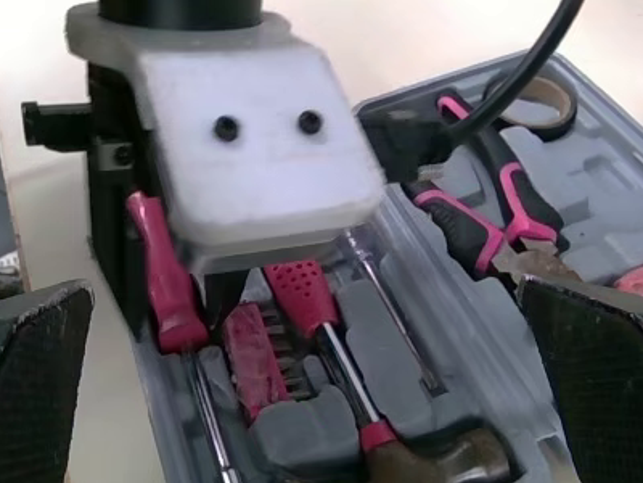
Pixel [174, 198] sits 123 mm from the camera.
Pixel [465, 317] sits 246 mm from the camera.
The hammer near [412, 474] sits 210 mm from the camera.
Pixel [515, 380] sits 231 mm from the camera.
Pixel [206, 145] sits 130 mm from the camera.
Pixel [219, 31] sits 159 mm from the camera.
